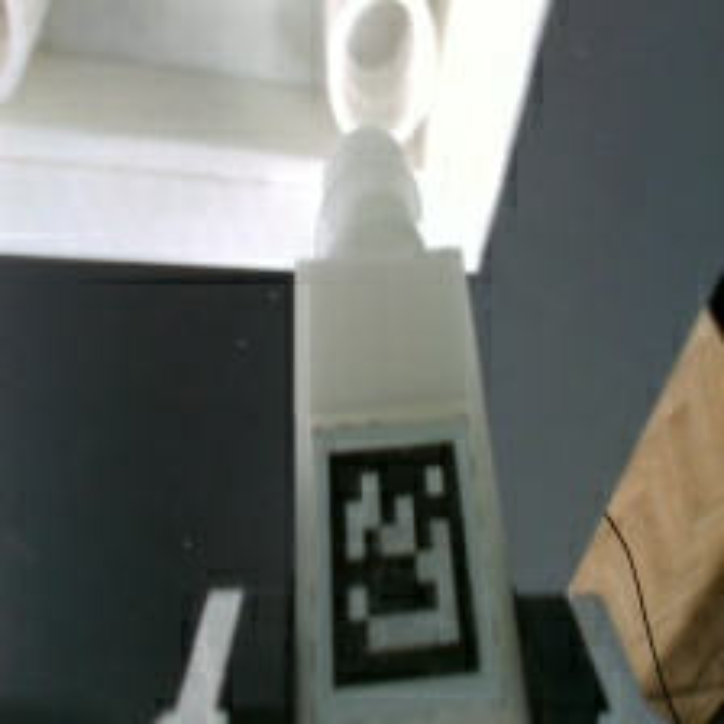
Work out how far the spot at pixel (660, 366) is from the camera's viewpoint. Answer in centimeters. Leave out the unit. 28.3
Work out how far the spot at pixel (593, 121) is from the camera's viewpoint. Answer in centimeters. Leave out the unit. 21.1
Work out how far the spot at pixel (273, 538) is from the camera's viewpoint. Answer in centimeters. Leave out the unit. 29.5
